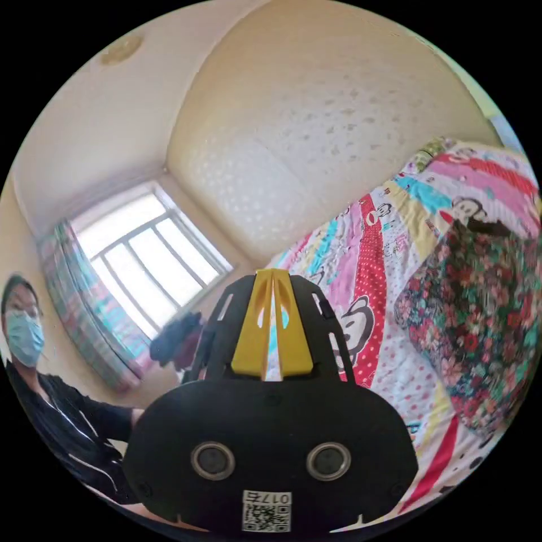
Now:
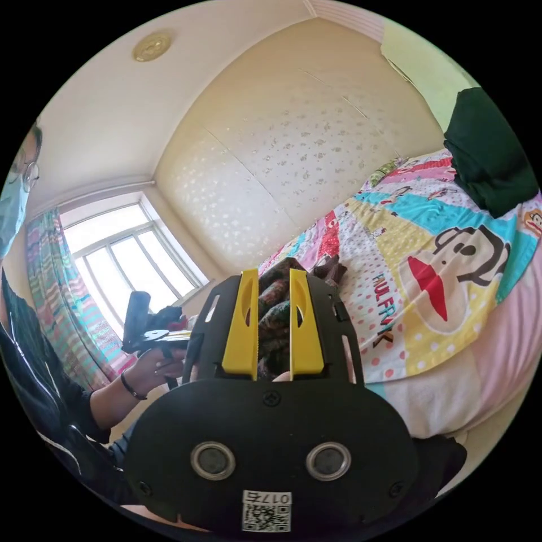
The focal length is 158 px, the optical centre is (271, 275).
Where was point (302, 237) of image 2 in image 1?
[333, 225]
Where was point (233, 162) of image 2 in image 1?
[248, 140]
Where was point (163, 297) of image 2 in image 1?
[187, 287]
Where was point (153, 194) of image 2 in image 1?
[167, 181]
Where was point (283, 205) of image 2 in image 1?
[309, 186]
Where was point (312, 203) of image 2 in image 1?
[344, 184]
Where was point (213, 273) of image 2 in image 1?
[237, 259]
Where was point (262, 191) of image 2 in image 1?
[284, 171]
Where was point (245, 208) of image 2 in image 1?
[266, 190]
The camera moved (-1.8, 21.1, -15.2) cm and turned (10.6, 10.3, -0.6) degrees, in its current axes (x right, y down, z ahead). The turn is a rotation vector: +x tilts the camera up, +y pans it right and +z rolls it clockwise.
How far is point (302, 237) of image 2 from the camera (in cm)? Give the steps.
In image 1: (333, 225)
Lens distortion: too large to triangulate
Depth: about 156.1 cm
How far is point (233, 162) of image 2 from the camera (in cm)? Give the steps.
In image 1: (248, 140)
Lens distortion: too large to triangulate
Depth: about 165.6 cm
